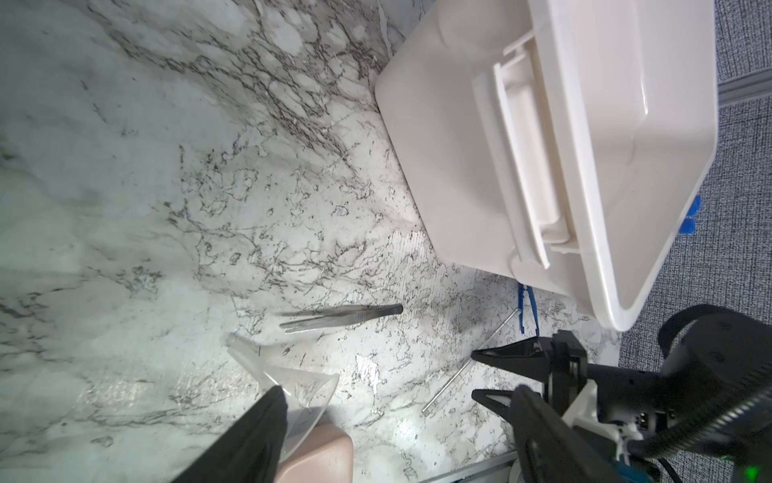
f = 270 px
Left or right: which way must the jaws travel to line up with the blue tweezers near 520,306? Right
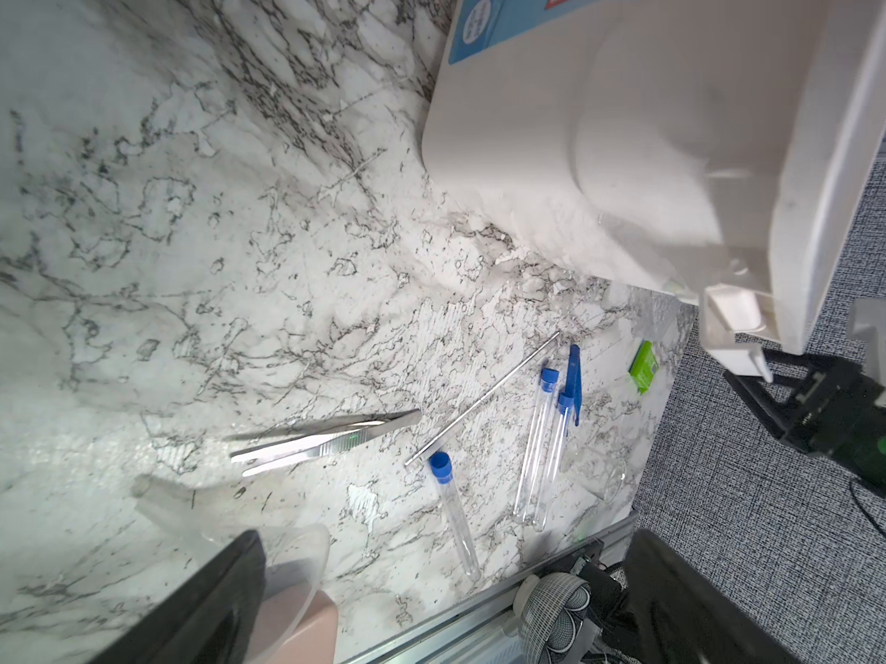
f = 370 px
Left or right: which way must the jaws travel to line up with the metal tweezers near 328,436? Left
